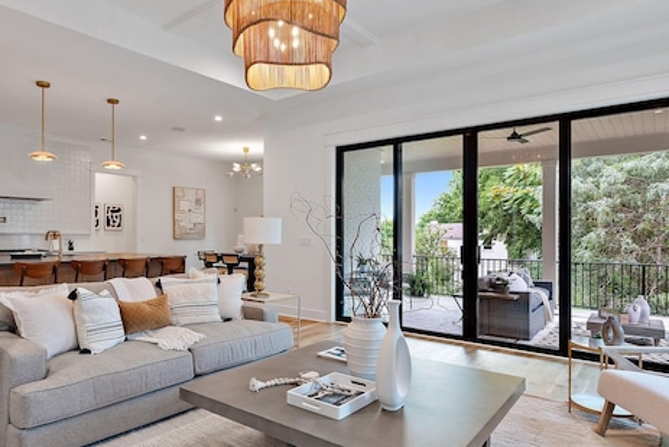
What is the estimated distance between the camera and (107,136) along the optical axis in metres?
7.70

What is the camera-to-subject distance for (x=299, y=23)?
2477mm

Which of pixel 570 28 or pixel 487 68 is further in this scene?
pixel 487 68

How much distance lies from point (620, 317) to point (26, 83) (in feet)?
20.6

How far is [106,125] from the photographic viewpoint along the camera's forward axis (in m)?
6.89

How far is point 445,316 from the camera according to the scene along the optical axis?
5407mm

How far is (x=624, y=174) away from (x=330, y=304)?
11.3 ft

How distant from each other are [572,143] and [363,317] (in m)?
3.39

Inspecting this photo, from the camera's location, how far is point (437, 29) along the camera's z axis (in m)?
4.62

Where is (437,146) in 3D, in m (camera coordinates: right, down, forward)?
(1.17, -0.88, 5.42)

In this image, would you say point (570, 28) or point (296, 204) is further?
point (296, 204)

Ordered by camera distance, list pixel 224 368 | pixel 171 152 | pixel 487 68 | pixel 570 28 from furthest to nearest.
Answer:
1. pixel 171 152
2. pixel 487 68
3. pixel 570 28
4. pixel 224 368

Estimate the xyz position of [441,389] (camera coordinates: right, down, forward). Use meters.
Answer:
(0.51, 0.81, 2.20)

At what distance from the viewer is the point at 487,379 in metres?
2.37

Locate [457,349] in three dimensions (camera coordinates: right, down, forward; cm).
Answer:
(125, 131, 472)

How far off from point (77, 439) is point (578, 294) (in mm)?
4432

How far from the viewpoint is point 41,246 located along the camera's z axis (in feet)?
23.9

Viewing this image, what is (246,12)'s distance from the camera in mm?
2471

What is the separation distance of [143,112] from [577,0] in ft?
17.1

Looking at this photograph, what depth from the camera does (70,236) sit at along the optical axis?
25.2 ft

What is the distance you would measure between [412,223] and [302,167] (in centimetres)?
176

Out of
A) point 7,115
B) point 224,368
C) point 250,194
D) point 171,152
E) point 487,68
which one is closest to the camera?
point 224,368

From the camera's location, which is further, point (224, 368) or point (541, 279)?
point (541, 279)
